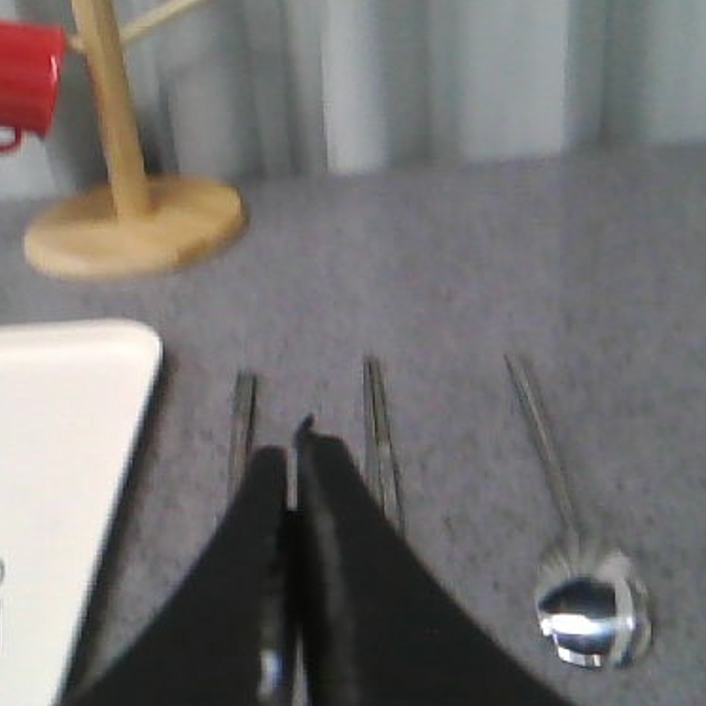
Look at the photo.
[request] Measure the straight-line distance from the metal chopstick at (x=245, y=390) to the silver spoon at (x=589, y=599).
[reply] 188 millimeters.
